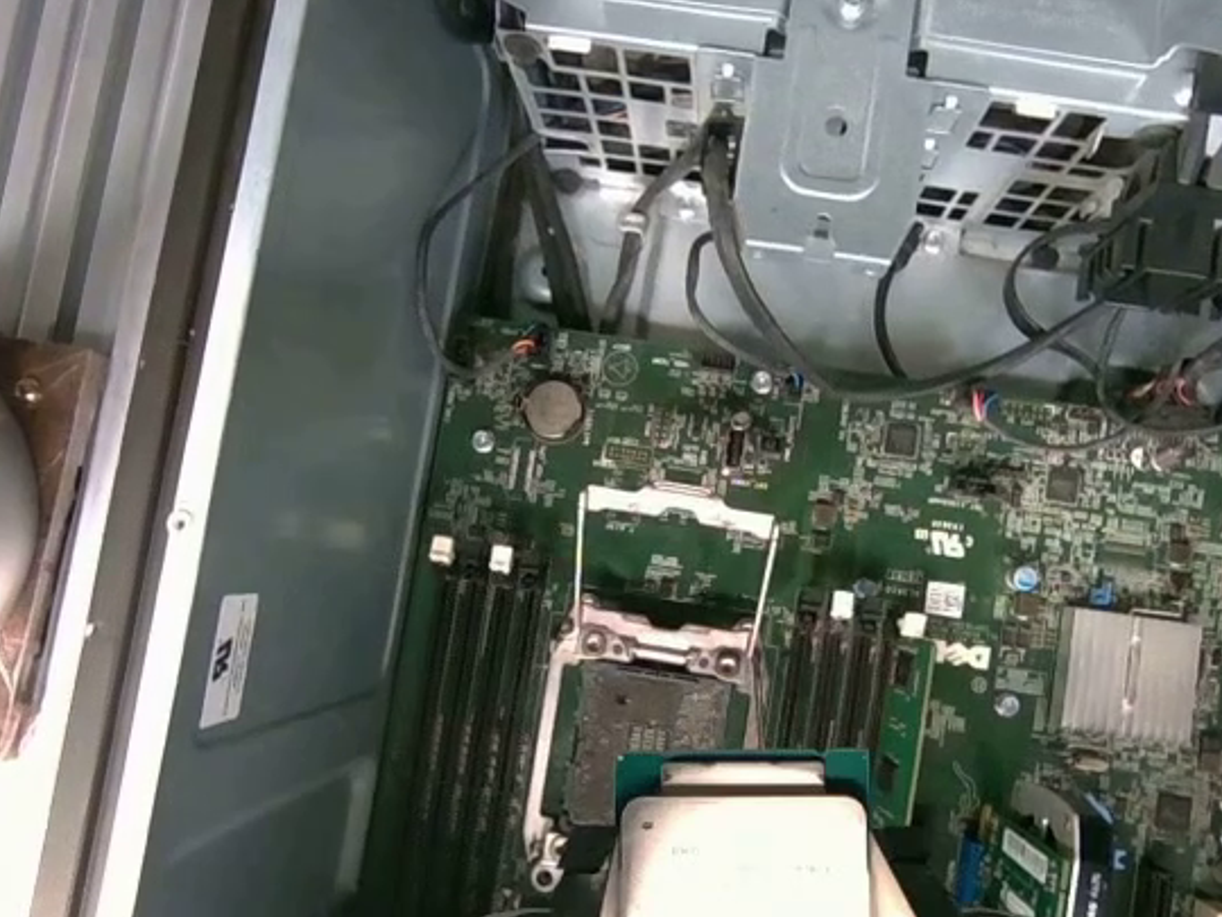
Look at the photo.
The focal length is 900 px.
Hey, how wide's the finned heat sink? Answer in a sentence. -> The finned heat sink measures 46 mm across.
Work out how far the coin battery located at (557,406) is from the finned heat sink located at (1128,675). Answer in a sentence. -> Taking depth into account, the coin battery and the finned heat sink are 214 mm apart.
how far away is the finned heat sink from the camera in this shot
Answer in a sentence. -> The camera sees the finned heat sink at a depth of 300 mm.
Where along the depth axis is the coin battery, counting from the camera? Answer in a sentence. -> The distance between the lens and the coin battery is 314 mm.
